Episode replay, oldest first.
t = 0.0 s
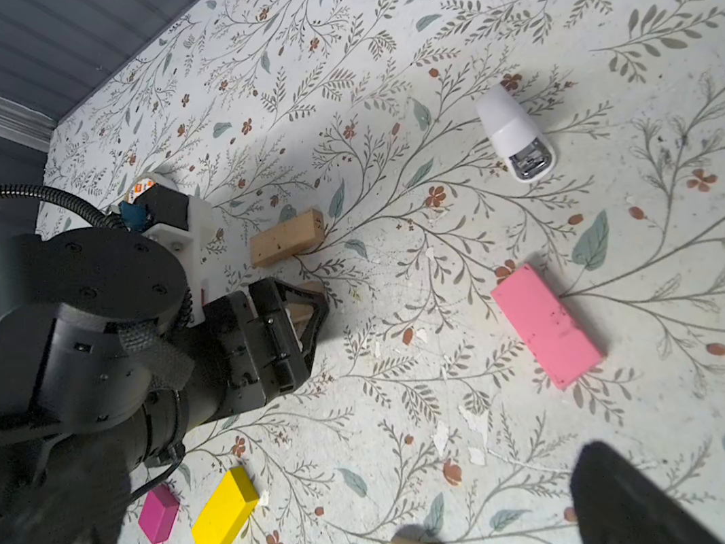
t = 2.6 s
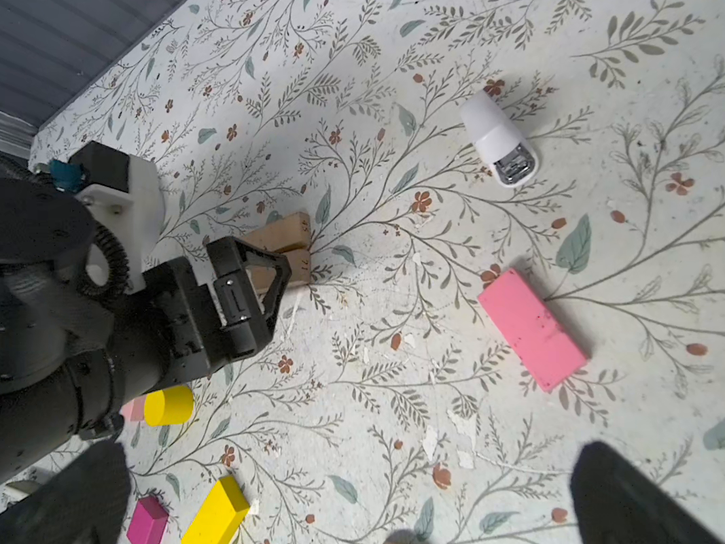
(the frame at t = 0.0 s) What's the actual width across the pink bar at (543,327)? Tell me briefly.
2.8 centimeters, roughly.
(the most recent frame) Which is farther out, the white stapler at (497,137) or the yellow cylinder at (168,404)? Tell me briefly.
I think the yellow cylinder.
